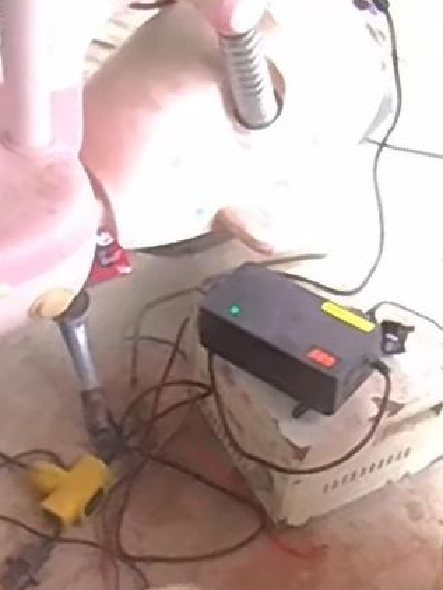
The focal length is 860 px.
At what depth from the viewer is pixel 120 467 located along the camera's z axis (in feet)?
3.258

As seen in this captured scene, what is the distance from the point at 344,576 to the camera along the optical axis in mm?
918

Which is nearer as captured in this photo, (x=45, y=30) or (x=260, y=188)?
(x=45, y=30)

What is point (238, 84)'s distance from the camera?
934mm

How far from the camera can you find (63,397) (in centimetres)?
106.7

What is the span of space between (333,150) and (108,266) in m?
0.361

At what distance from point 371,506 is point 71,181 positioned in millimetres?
493

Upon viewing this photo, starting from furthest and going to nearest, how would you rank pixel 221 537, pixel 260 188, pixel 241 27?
1. pixel 260 188
2. pixel 221 537
3. pixel 241 27

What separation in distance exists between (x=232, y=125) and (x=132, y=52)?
13.6 cm

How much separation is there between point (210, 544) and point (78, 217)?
15.05 inches

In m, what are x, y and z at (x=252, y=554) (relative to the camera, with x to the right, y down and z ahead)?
(0.034, 0.287, 0.931)

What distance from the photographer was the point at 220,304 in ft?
2.848

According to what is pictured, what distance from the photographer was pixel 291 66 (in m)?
1.011

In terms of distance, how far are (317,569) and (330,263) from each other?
377 mm

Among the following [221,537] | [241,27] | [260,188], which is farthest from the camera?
[260,188]

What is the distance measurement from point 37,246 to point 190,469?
12.66 inches

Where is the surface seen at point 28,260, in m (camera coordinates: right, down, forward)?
(-0.195, -0.034, 0.875)

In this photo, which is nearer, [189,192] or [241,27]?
[241,27]

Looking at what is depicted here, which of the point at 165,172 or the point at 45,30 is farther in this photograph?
the point at 165,172

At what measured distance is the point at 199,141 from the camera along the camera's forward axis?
0.972 m

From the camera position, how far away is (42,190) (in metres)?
0.893

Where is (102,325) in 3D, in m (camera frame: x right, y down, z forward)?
(-0.164, 0.042, 1.186)

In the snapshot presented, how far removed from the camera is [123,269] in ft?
4.080
